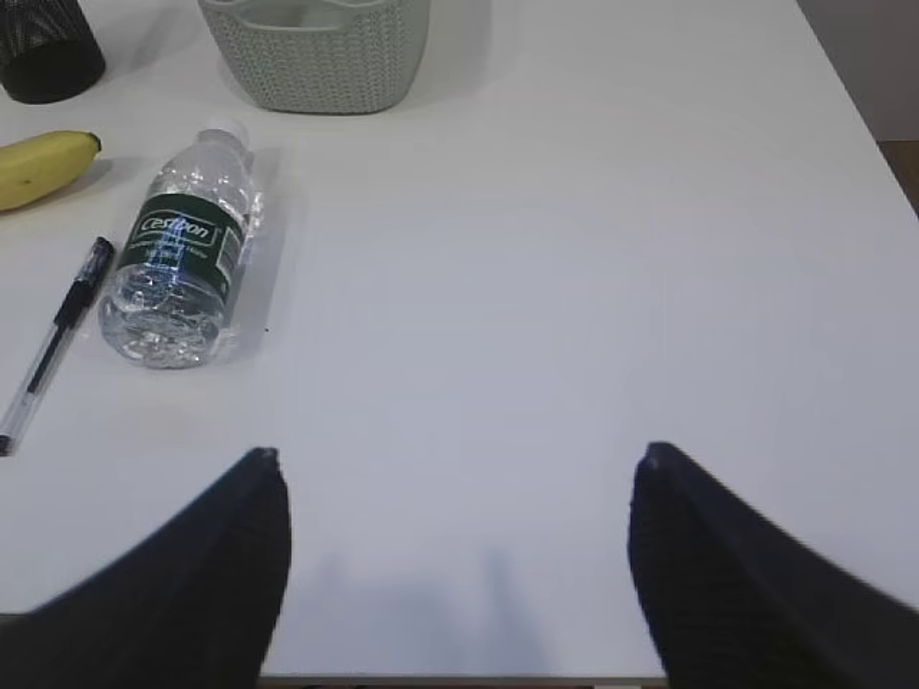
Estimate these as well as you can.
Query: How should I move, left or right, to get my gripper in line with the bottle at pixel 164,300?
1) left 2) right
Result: 1)
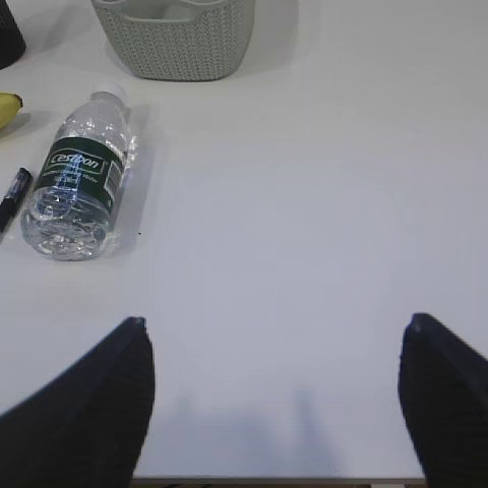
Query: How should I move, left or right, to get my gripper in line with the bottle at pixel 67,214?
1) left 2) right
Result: 1)
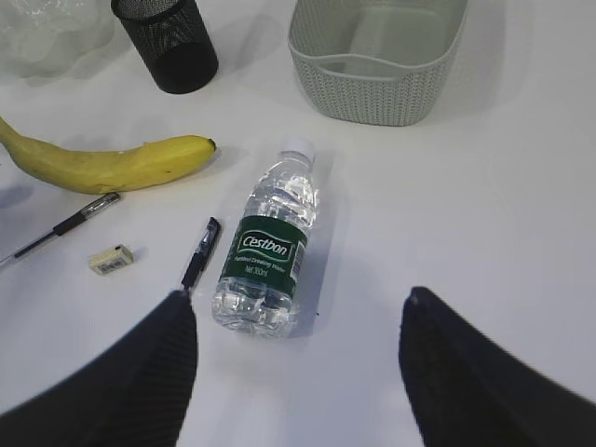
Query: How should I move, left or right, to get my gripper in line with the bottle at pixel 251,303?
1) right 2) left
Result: 2)
